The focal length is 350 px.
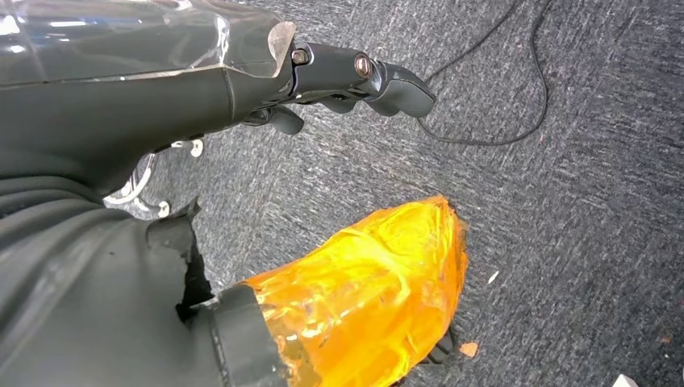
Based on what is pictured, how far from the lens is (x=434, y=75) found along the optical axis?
556 mm

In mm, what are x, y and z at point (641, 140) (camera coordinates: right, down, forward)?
(376, -70, 433)

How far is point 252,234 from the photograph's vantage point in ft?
2.337

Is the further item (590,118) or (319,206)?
(319,206)

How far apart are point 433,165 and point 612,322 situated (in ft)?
1.014

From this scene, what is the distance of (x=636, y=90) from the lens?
17.22 inches

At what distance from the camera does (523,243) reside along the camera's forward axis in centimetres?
48.9

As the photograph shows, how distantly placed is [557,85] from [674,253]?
0.252 metres

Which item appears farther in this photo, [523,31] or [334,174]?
[334,174]

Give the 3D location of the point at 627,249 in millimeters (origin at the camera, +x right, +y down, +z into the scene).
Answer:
(360, 67, 435)

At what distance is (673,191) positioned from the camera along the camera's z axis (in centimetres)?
41.8

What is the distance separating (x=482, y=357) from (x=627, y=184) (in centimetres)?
30.3

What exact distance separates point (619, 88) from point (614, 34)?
7.1 centimetres

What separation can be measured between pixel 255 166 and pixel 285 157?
3.09 inches

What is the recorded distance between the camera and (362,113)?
61.1 cm

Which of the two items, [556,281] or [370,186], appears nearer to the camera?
[556,281]

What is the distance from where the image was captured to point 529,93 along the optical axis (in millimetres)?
493

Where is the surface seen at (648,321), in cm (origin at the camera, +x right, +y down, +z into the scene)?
(37.6, 15.3, 42.3)

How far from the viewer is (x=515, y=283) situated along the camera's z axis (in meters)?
0.490

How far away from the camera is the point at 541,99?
0.485m

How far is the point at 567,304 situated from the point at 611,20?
14.85 inches
